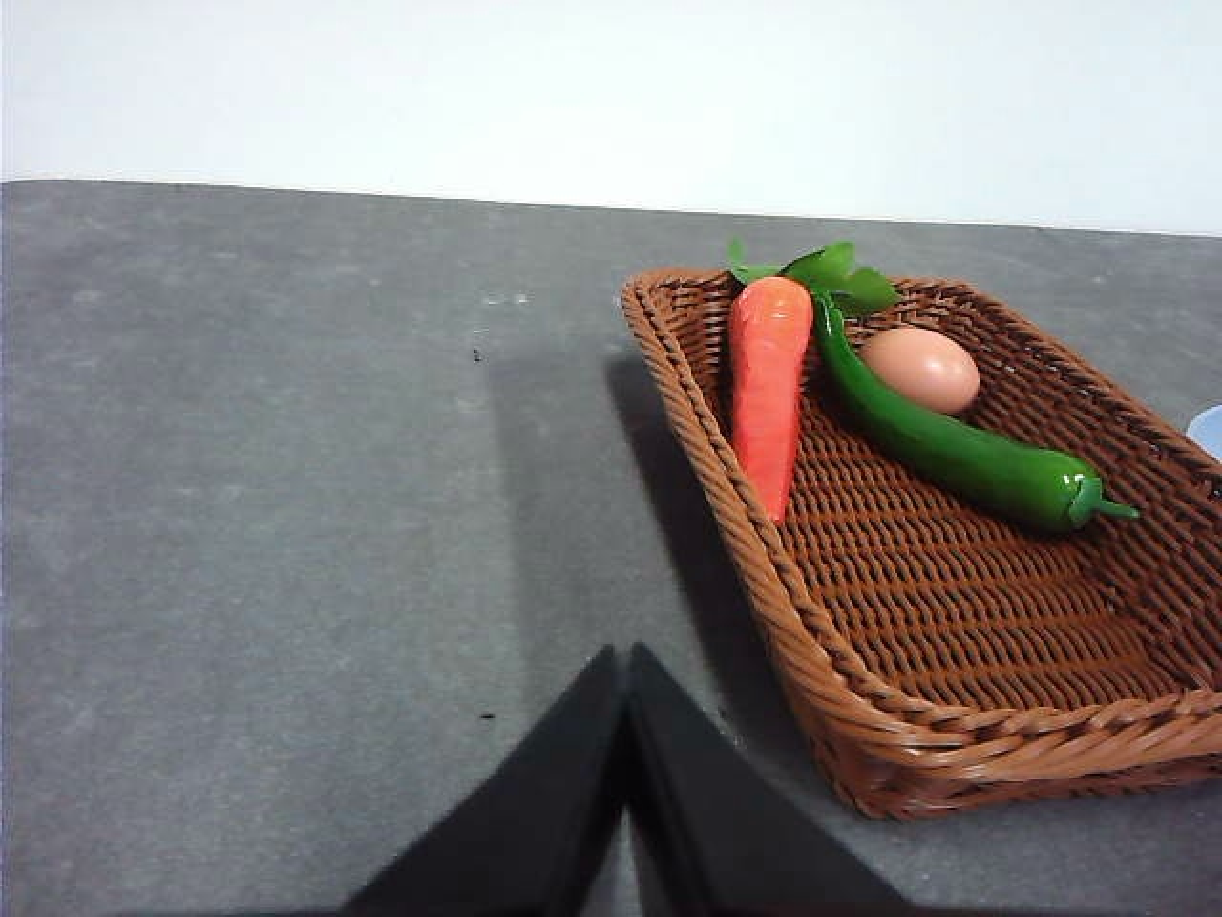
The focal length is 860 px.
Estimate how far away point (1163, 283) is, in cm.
70.2
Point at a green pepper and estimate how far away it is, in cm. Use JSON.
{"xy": [946, 446], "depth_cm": 37.1}
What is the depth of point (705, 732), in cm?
9.4
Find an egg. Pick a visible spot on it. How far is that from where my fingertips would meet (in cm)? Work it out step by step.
Where the fingertips would meet: at (632, 668), depth ≈ 12.3 cm
Egg: at (921, 369), depth ≈ 41.1 cm
Ahead = object depth - fingertip depth = 41.1 - 12.3 = 28.8 cm
Right of the fingertips ≈ 13.9 cm
Down from the fingertips ≈ -7.2 cm
Straight-line distance = √(ahead² + right² + down²) = √(28.8² + 13.9² + (-7.2)²) = 32.8 cm
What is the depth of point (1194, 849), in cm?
25.2
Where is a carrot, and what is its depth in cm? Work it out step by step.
Pixel: (768, 392)
Opposite edges: (734, 401), (799, 401)
Span in pixels = 799 - 734 = 65 px
True span ≈ 2.8 cm
Distance from the camera = focal length · true span / span in pixels = 860 · 2.8 / 65 = 37.0 cm
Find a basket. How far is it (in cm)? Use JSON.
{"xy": [955, 717], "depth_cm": 19.6}
